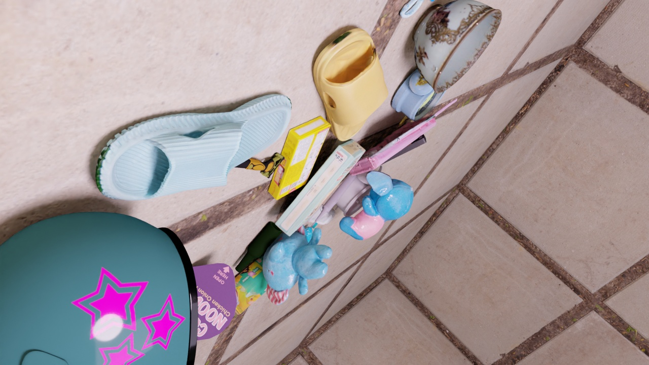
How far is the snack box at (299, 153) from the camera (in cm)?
78.0
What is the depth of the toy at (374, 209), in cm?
109.0
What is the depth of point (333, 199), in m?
1.020
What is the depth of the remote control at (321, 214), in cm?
113.5
